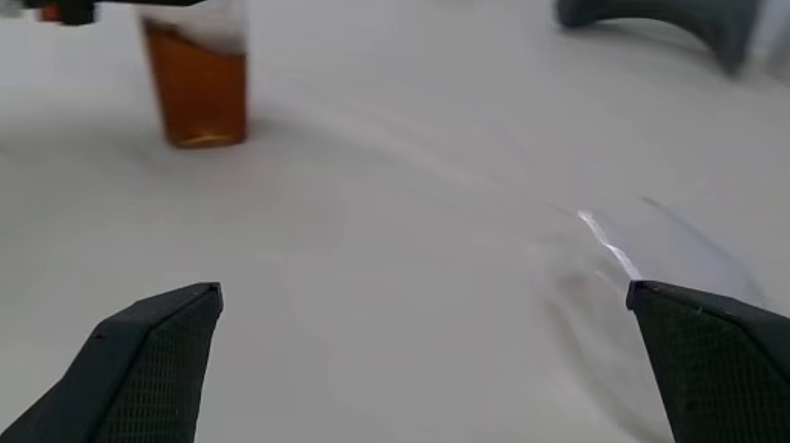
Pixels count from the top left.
**Edge to edge, how wide is the drink at pixel [200, 83] (m)?**
0.051 m

